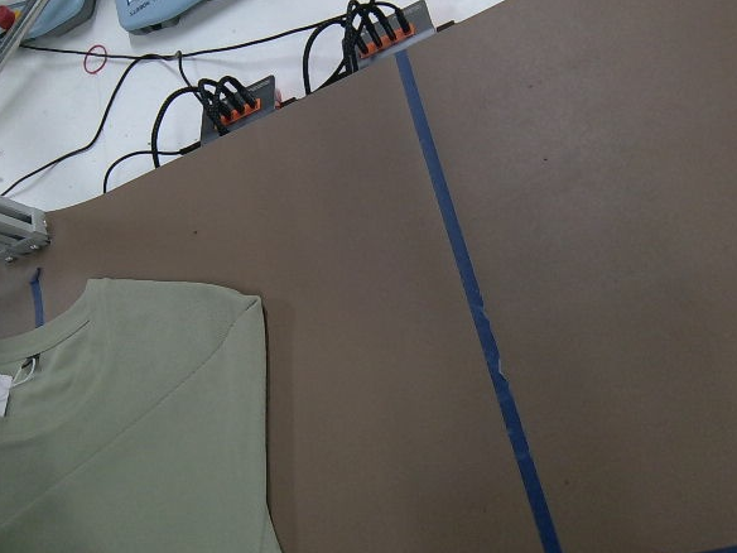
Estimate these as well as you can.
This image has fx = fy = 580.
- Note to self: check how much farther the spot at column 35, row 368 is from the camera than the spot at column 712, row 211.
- about 17.1 cm
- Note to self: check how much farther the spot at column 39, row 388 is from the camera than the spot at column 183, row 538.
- about 9.2 cm
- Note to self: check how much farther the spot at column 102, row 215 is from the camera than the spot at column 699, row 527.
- about 22.0 cm
